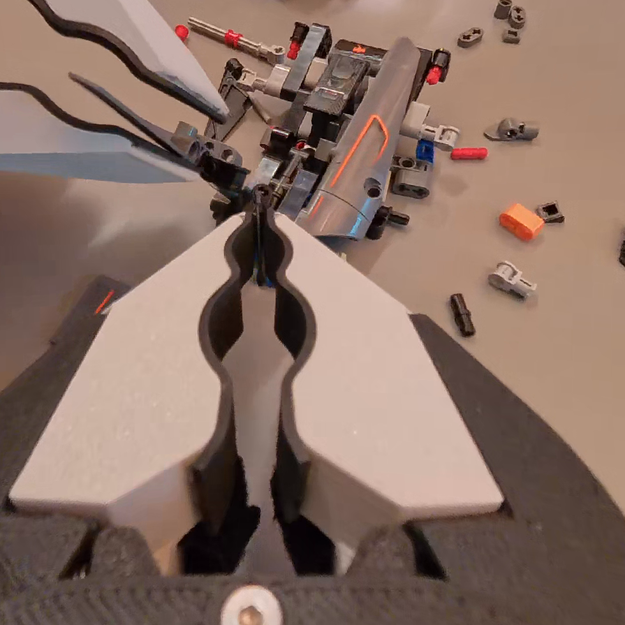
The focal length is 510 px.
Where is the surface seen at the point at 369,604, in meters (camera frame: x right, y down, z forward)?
(0.005, 0.028, 0.055)

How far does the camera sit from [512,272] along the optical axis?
20.3 cm

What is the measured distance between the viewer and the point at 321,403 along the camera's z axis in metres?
0.079

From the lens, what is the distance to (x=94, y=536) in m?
0.061

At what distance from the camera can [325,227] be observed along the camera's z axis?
0.616 feet

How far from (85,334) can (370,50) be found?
0.187m

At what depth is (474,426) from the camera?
79 millimetres

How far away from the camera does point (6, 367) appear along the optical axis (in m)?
0.176

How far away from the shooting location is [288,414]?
0.077 meters

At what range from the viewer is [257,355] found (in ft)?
0.611

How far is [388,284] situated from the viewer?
0.204m

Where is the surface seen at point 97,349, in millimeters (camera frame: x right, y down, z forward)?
(-36, 6, 84)

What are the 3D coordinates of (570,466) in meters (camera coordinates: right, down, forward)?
(0.034, 0.020, 0.075)
